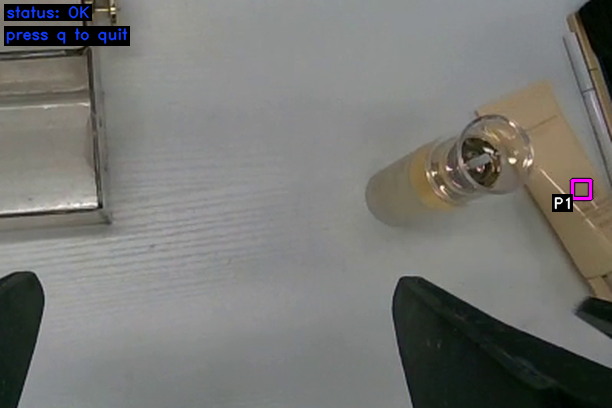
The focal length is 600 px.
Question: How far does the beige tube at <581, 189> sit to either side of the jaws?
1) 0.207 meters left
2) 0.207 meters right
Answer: 2

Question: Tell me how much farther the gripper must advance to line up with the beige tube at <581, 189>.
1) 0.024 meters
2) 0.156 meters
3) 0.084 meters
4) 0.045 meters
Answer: 2

